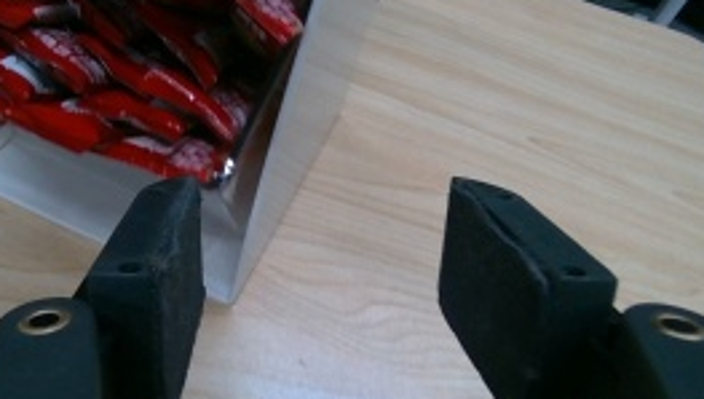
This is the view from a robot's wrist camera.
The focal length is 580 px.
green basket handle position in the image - Green basket handle not visible.
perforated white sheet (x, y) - No perforated white sheet in this image.
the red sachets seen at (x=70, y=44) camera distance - 14 cm.
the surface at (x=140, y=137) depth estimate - 14 cm.
